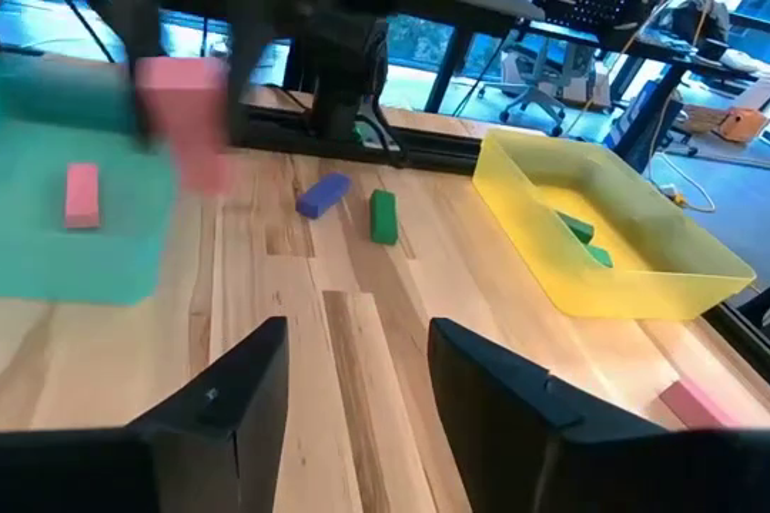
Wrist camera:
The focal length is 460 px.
### After a horizontal mirror of the image, is the purple-blue block at (325, 193) found to the left or right of the pink block at (180, 83)?
left

### If the gripper always grabs whichever remaining object is closest to the camera, would it grab the pink block at (180, 83) later than the purple-blue block at (325, 193)?
no

### Would the green block at (382, 201) need a longer hook than the pink block at (180, 83) to pull it in to the camera?
yes

### Pushing the purple-blue block at (325, 193) away from the pink block at (180, 83): left or right, camera view?
right

